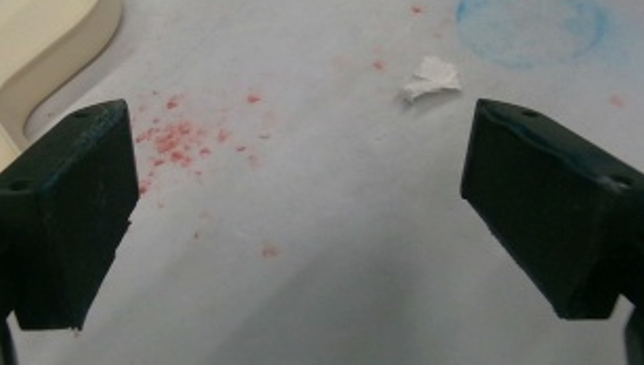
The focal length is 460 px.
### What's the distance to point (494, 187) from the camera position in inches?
3.7 in

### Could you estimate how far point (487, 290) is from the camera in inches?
4.7 in

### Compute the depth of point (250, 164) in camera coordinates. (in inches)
5.9 in

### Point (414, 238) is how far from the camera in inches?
5.1 in

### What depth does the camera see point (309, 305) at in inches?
4.9 in

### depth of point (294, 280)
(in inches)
5.1 in

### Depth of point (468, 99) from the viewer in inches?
5.8 in

